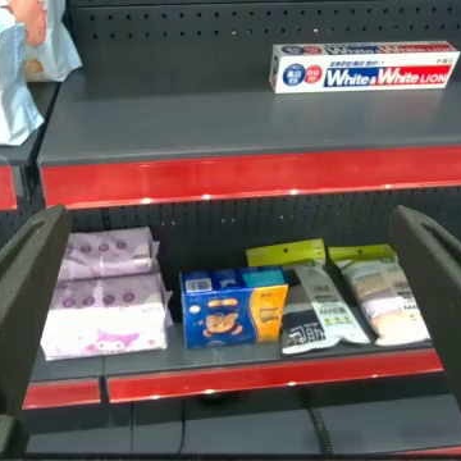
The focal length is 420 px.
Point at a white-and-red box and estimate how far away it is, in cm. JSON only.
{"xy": [366, 67], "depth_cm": 48.7}
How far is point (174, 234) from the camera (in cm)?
86.6
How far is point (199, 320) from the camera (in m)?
0.684
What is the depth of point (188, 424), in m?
1.049
